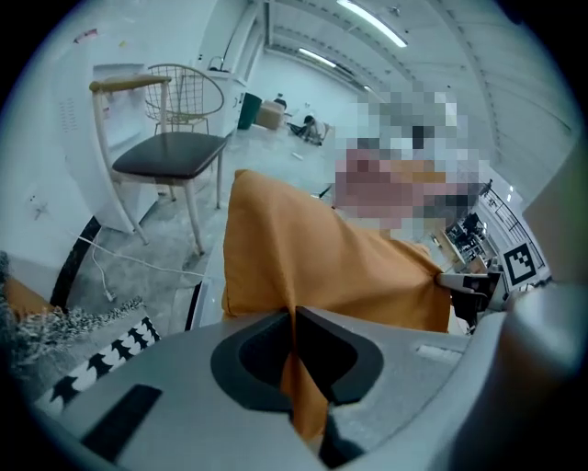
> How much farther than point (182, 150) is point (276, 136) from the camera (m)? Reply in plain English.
It's 2.24 m deeper.
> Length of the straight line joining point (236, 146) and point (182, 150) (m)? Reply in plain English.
Straight line: 1.50 m.
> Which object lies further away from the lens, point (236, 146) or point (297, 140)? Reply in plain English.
I'd go with point (297, 140).
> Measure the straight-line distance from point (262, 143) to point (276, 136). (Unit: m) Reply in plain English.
About 0.97 m, straight-line.
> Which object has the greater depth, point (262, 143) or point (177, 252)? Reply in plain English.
Point (262, 143) is deeper.
